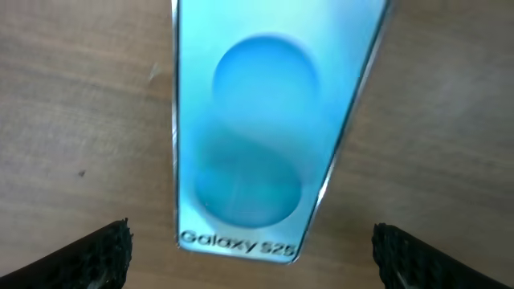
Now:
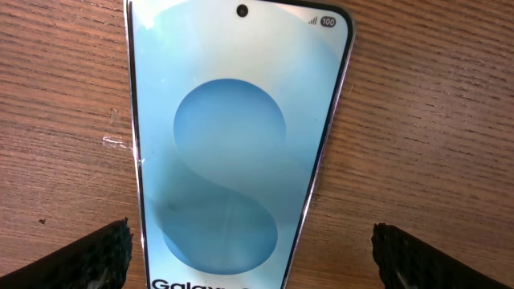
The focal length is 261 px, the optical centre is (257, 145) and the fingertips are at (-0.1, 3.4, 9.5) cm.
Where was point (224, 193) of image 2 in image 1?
[254, 150]
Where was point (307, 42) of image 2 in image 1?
out of view
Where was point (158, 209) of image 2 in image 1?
[192, 163]
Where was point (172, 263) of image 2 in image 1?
[201, 215]
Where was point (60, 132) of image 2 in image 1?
[101, 87]
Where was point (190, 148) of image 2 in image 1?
[227, 104]
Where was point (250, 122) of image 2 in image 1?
[286, 79]
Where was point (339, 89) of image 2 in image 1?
[375, 48]
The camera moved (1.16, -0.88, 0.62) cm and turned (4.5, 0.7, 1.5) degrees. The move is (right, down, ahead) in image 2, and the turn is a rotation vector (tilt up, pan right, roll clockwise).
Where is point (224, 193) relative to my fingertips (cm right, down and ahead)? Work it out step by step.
In image 1: (254, 150)
Lens distortion: small
Corrected for the turn = (254, 150) rotated by (-4.5, -0.7, -1.5) degrees = (251, 171)
Disparity in x = 251 − 224 = 27 px
Pixels from centre = 251 − 257 = -6 px
Depth = (focal length × move right − pixels from centre × move ahead) / disparity = (261 × 1.16 − (-6) × 0.62) / 27 = (302.76 − (-3.72)) / 27 = 306.48 / 27 = 11.4 cm
Right of the camera = (x − centre x) × depth / focal length = (224 − 257) × 11.4 / 261 = -1.4 cm
Down from the camera = (y − centre y) × depth / focal length = (193 − 145) × 11.4 / 261 = 2.1 cm
Offset = (right, down, depth) − fingertips = (-1.4, 2.1, 11.4) − (-0.1, 3.4, 9.5) = (-1.3, -1.3, 1.9) cm
Would closing now pinch that exact spot? no
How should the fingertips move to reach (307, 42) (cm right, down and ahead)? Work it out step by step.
In image 1: out of view, so can't triangulate
Estimated depth ≈ 8.2 cm
Right of the camera = (x − centre x) × depth / focal length = (307 − 257) × 8.2 / 261 = 1.6 cm
Down from the camera = (y − centre y) × depth / focal length = (42 − 145) × 8.2 / 261 = -3.2 cm
Offset = (right, down, depth) − fingertips = (1.6, -3.2, 8.2) − (-0.1, 3.4, 9.5) = (1.7, -6.6, -1.3) cm
Would closing now pinch that exact spot? no
